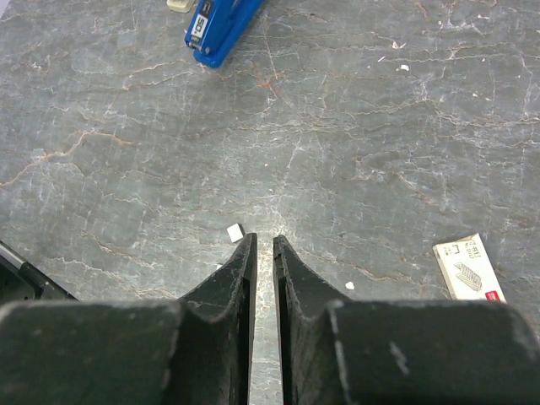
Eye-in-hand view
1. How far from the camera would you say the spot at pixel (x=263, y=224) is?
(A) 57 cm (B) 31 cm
(B)
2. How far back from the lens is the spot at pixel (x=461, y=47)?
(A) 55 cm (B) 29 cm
(B)
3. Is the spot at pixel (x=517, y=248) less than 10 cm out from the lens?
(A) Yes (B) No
(B)
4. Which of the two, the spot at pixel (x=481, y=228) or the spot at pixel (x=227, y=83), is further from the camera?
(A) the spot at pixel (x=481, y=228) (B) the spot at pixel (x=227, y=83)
(B)
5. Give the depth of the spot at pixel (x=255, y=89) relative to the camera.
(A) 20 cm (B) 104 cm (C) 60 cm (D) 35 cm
(D)
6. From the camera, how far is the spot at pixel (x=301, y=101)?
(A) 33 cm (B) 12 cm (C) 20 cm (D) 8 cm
(A)
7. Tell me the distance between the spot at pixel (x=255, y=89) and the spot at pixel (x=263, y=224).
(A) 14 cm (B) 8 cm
(A)
